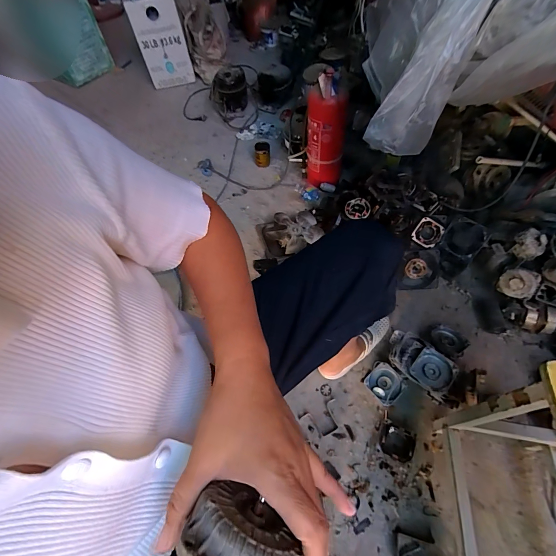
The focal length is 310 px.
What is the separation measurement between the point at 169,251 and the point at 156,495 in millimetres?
208

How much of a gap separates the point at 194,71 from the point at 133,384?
186.4 centimetres

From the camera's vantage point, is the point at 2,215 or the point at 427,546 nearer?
the point at 2,215

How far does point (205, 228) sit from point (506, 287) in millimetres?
875

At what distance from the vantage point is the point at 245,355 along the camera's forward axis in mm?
269

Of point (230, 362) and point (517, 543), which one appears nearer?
point (230, 362)

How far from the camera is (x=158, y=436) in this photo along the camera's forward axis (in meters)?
0.268

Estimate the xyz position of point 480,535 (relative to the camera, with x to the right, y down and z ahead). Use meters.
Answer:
(0.409, 0.520, 0.669)

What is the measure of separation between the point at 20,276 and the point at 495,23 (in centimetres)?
70.9

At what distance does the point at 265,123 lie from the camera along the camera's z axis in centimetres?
144.7

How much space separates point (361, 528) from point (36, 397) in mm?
750

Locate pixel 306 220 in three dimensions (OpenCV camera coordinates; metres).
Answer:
(0.095, -0.197, 1.043)

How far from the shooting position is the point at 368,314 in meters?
0.498

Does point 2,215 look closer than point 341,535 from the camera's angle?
Yes

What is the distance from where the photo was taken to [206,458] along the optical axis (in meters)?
0.235

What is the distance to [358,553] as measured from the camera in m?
0.663

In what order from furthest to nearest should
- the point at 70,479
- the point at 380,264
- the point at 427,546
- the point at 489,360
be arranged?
the point at 489,360 > the point at 427,546 > the point at 380,264 > the point at 70,479

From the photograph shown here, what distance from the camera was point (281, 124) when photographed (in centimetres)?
143.0

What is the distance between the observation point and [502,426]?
65.0 cm

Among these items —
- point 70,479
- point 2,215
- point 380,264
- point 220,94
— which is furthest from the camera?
point 220,94

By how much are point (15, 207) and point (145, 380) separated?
6.30 inches

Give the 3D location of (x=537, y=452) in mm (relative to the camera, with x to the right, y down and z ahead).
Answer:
(584, 391, 737)

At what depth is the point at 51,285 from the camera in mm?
177
